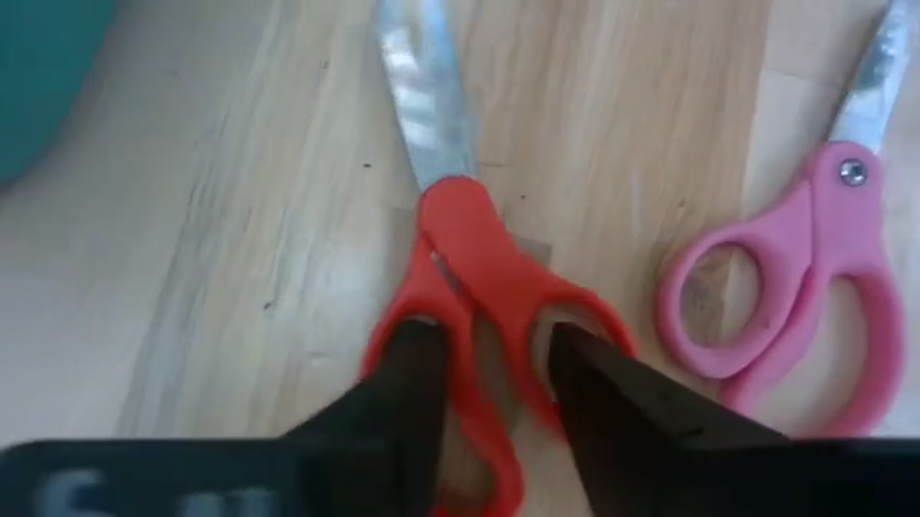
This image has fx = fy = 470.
Move the end effector until it points at the red scissors at pixel x=470, y=275 — how far in each direction, sideways and vertical? In cm, please.

left 0.9, up 2.3

tool tip to the blade at pixel x=417, y=43, distance please
In cm, please. Just the number.

6.8

wrist camera: gripper needs up or down to point at the teal basket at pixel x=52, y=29?

up

How much do the fingers need to go left or right to get in line with the teal basket? In cm, please.

left 9.2

How far ahead along the tool axis is the teal basket from the TCP? In cm, please. Just the number.

0.6

